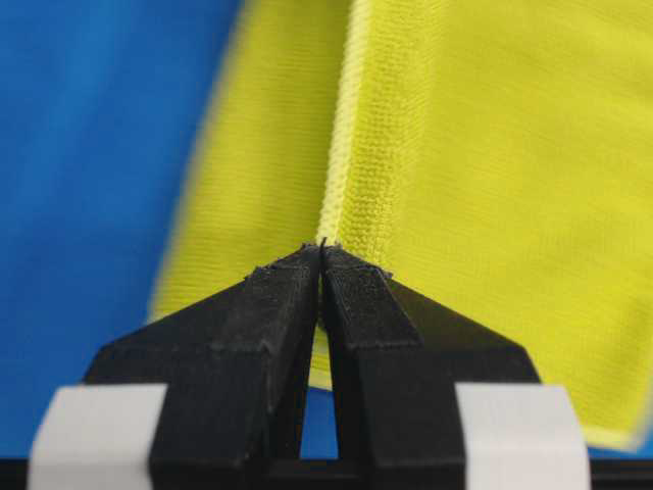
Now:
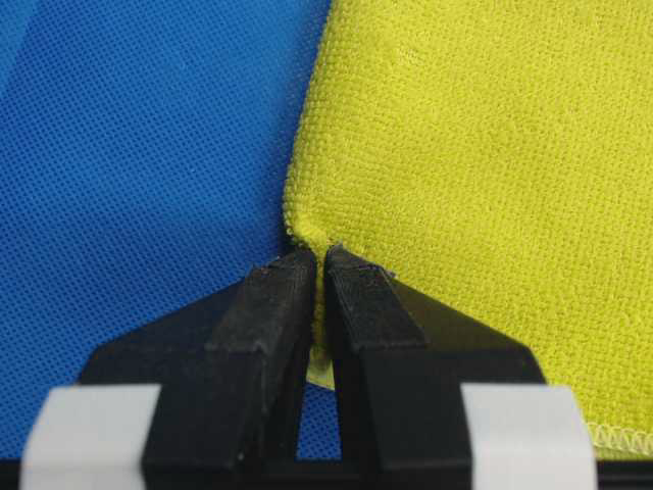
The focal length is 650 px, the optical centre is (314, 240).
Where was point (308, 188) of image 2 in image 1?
hidden
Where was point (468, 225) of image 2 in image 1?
hidden
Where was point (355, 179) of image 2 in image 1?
hidden
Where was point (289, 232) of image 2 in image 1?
hidden
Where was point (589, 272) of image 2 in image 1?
hidden
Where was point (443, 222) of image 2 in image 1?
hidden
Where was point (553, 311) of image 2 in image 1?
hidden
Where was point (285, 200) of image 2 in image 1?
hidden
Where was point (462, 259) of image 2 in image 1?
hidden
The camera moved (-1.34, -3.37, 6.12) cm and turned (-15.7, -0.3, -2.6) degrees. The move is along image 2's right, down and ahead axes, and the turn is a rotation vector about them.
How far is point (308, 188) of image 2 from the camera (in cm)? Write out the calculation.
In image 1: hidden, so can't triangulate
Depth by eye: about 15.9 cm
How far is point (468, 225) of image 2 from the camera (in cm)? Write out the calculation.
In image 1: hidden, so can't triangulate
Depth by eye: about 16.1 cm
